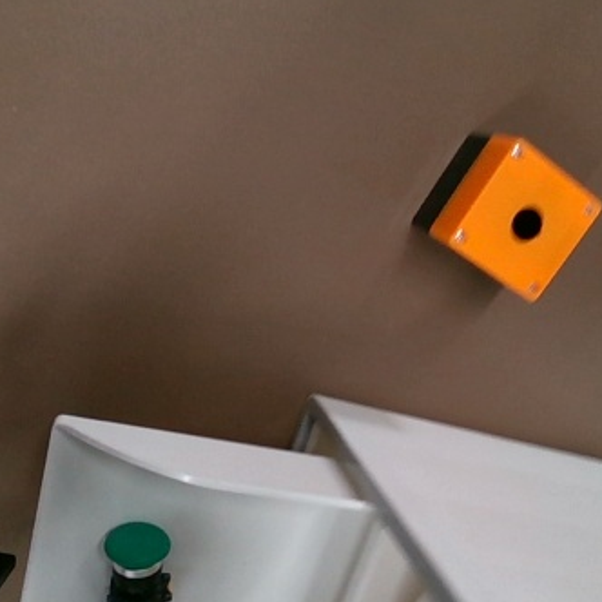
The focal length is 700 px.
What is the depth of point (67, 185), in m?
0.424
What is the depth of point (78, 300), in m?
0.453
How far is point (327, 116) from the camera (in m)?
0.441
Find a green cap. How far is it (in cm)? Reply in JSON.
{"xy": [138, 546], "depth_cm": 42.0}
